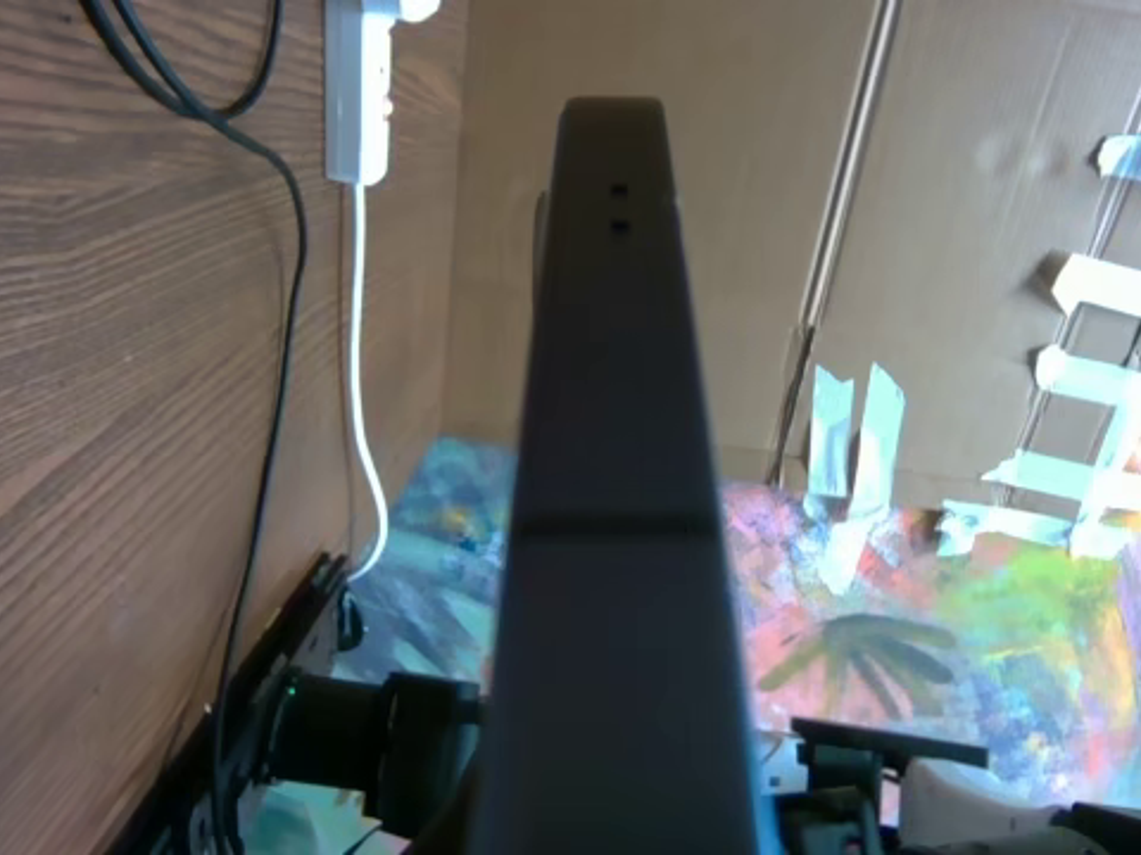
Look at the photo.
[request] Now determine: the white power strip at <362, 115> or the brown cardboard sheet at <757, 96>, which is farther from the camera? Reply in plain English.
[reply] The brown cardboard sheet is further.
